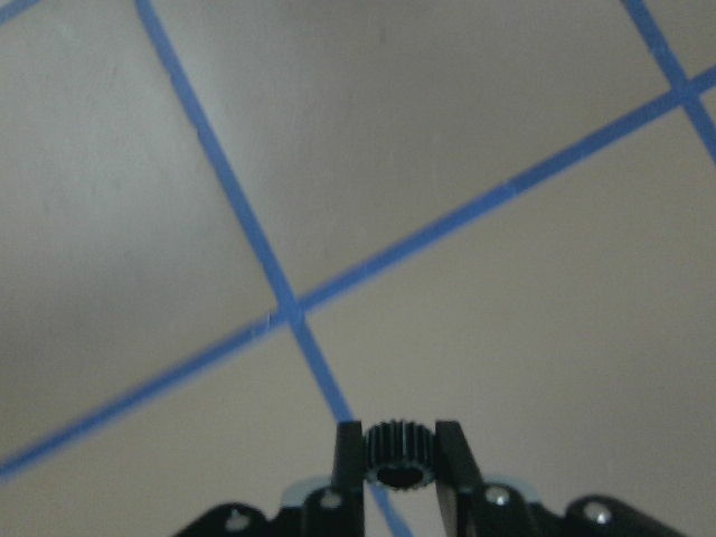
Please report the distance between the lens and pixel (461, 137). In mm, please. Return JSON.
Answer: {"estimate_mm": 287}
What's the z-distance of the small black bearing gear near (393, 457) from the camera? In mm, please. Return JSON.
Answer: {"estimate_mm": 138}
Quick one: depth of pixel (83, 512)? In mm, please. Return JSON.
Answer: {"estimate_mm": 302}
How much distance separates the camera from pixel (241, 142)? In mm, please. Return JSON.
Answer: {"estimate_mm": 300}
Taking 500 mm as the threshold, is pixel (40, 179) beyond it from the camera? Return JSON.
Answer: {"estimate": false}
